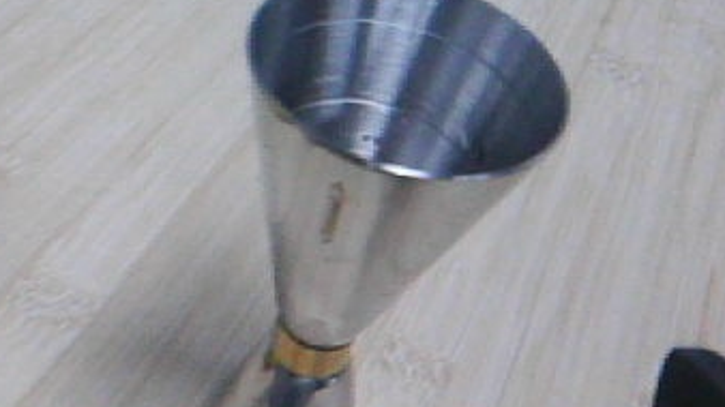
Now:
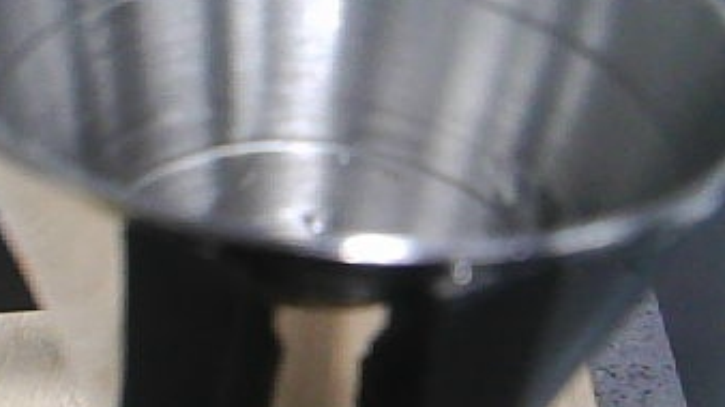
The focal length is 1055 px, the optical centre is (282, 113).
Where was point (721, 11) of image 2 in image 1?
moved
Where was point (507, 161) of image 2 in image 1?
moved
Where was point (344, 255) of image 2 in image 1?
moved
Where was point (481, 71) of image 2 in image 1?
moved
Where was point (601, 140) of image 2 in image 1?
moved
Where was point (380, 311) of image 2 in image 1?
moved
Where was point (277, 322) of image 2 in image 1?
moved
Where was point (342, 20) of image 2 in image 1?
moved
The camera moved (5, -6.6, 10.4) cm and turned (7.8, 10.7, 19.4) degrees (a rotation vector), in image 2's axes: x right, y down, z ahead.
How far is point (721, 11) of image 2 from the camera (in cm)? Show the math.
Match in image 1: it moved, so can't triangulate
Depth by eye ~ 8.4 cm
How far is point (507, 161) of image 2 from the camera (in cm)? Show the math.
Match in image 1: it moved, so can't triangulate
Depth by eye ~ 10.8 cm
